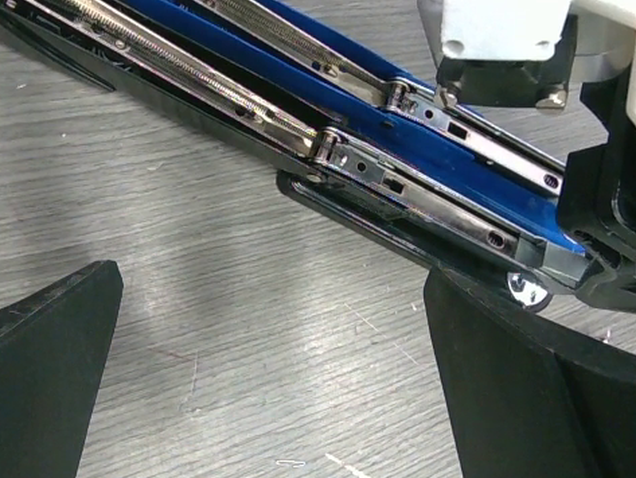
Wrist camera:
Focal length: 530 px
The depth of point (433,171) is 230 mm.
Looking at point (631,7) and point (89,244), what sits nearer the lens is point (631,7).
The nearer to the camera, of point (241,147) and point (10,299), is point (10,299).
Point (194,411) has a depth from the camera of 199 mm.
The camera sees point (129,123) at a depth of 192 mm.
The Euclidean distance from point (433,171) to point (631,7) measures 143 mm.
